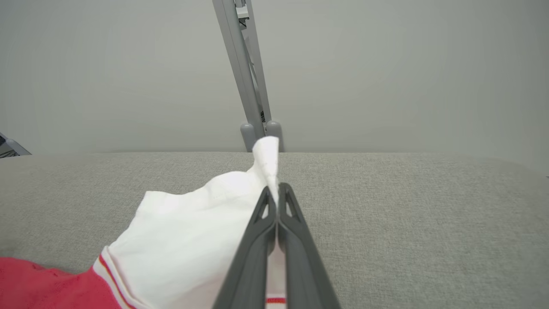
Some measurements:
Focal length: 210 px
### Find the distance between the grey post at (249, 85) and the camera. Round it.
0.51 metres

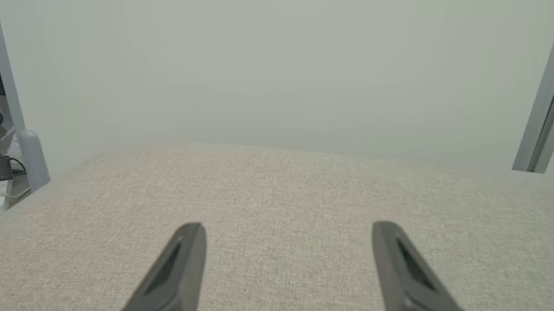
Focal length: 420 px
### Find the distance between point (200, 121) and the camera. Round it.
0.82 metres

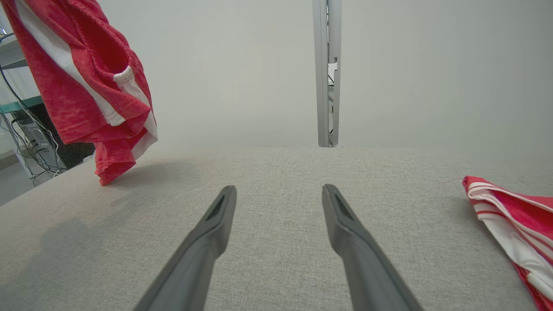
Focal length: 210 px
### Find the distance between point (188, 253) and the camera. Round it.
0.07 metres

